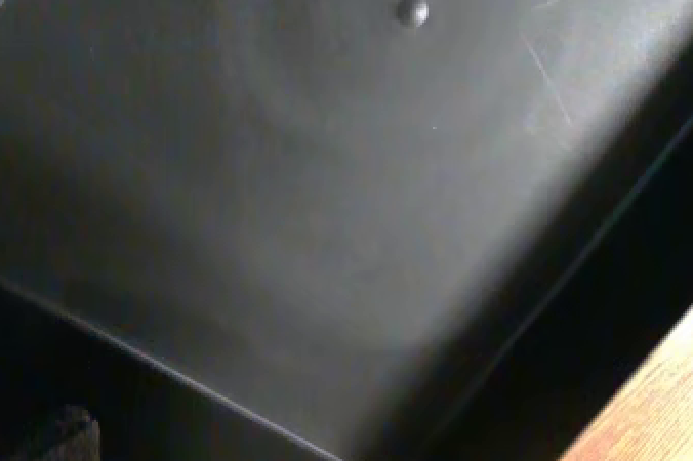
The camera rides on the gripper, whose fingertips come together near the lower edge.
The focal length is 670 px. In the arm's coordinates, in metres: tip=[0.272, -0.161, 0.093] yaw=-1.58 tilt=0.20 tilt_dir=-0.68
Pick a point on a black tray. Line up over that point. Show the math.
Black tray: pixel (322, 220)
Where the gripper would land: (368, 227)
Gap right in the image ≈ -0.013 m
Gap up in the image ≈ 0.003 m
Image right, in the arm's axes = (cos(yaw), sin(yaw)) = (cos(-1.58), sin(-1.58)) = (-0.009, -1.000)
Image up, in the arm's axes = (-sin(yaw), cos(yaw)) = (1.000, -0.009)
Move = gap right × image right + gap up × image up = -0.013 × (-0.009, -1.000) + 0.003 × (1.000, -0.009) = (0.003, 0.013) m
New position = tip + move = (0.272, -0.161) + (0.003, 0.013) = (0.275, -0.148) m
Length of the move = √(0.003² + 0.013²) = 0.013 m
Lined up before the move (within 0.02 m)? 0.013 < 0.02, so yes
